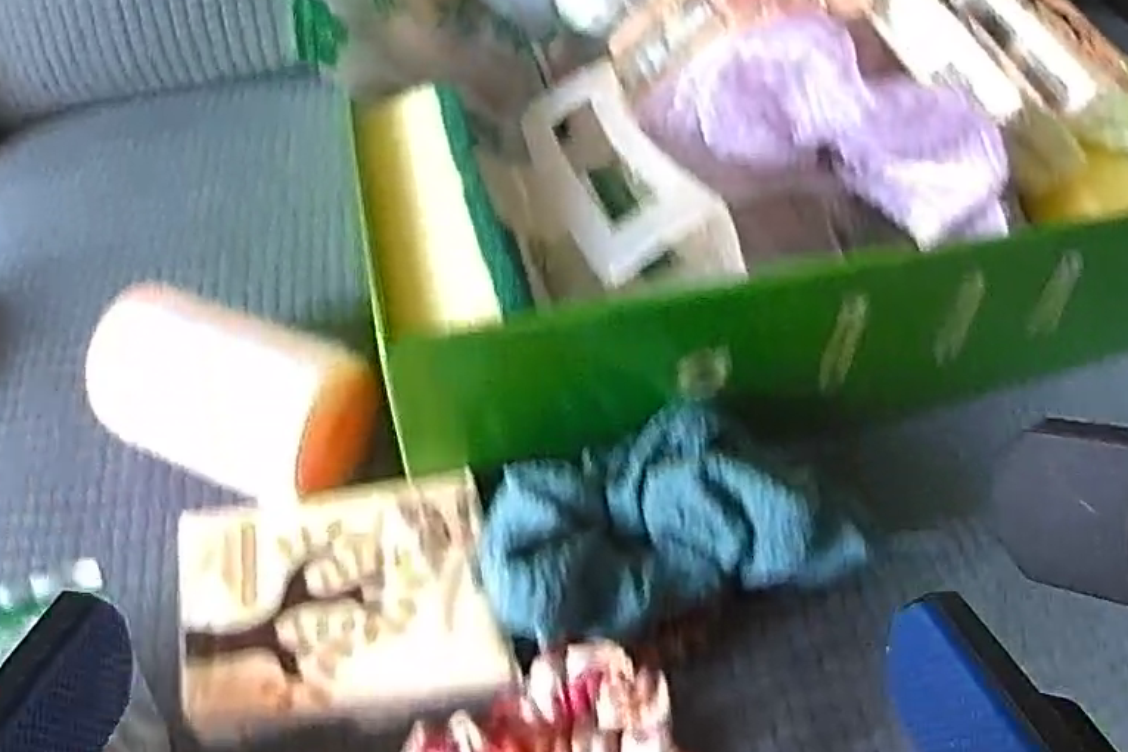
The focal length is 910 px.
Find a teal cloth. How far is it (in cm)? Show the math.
Location: (590, 550)
Edge pixels: (638, 435), (687, 607)
Size in pixels = sqrt((687 - 638)^2 + (607 - 435)^2) = 179 px
Physical size: about 3.9 cm
Depth = focal length * physical size / size in pixels = 910 * 3.9 / 179 = 19.8 cm
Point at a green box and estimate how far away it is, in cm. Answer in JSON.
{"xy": [885, 331], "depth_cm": 21.2}
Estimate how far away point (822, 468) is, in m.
0.23
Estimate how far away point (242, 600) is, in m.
0.19
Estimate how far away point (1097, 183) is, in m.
0.24
